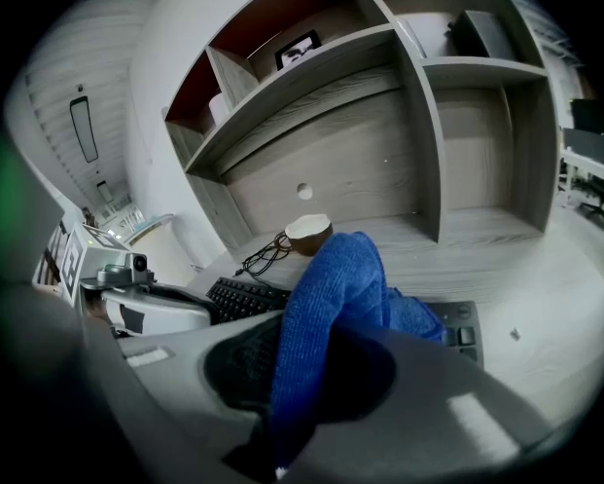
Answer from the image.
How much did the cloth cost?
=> Can't tell from the photo.
please estimate depth for the point at pixel column 241, row 296
Give it in centimetres. Answer in a sentence.
=> I'd say 24.1 centimetres.
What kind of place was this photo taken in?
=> It is an indoor room, at a desk with wood-grain shelves above it.
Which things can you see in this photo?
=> Blue cloth, black keyboard, brown bowl, dark cable, shelves, framed picture, ceiling light
Pick the nearer of the bright blue knitted cloth at pixel column 333, row 281 and the spot at column 205, row 244. Reply in plain English.
=> The bright blue knitted cloth at pixel column 333, row 281, I think.
